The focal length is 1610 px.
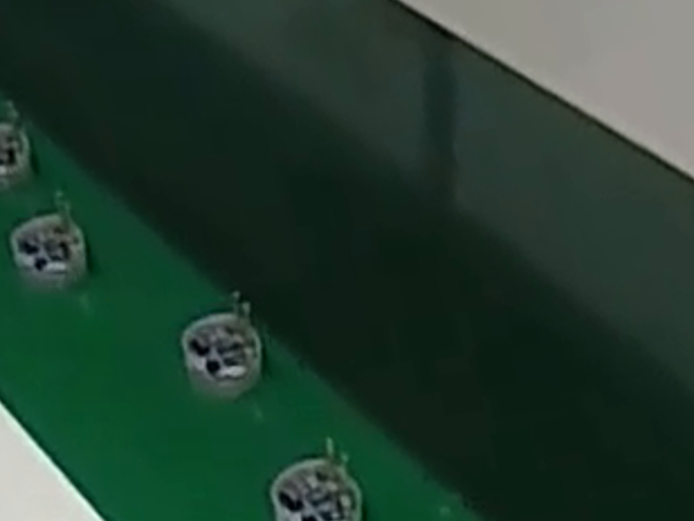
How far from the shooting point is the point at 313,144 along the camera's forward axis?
1.672m

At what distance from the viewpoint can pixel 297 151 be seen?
1696 millimetres

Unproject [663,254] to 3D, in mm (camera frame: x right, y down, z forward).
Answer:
(165, -3, 834)

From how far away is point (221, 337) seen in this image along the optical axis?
55.7 cm

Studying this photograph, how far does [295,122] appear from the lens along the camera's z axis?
1.637m

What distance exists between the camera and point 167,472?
584 mm

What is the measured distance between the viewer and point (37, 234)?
0.601 m

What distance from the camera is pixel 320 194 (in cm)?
173.2

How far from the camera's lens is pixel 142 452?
597mm

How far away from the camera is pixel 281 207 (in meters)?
1.773
